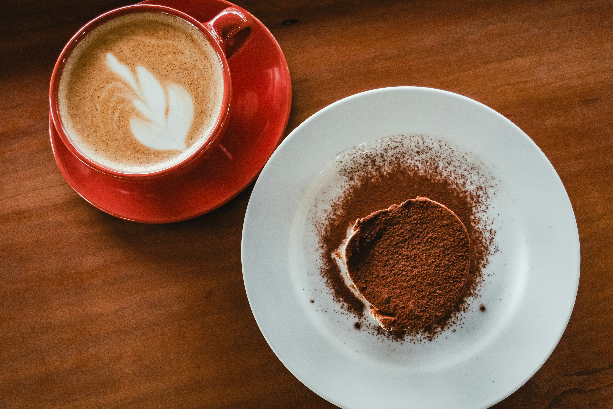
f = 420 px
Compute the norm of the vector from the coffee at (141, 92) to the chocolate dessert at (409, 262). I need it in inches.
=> Roughly 7.1 inches.
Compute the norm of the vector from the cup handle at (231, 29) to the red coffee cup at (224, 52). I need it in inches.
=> Roughly 0.5 inches.
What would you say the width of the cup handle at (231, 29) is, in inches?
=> Roughly 1.0 inches.
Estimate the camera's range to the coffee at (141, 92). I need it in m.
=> Roughly 0.227 meters.
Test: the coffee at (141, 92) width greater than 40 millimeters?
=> Yes.
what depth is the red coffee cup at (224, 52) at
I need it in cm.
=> Roughly 22.1 centimeters.
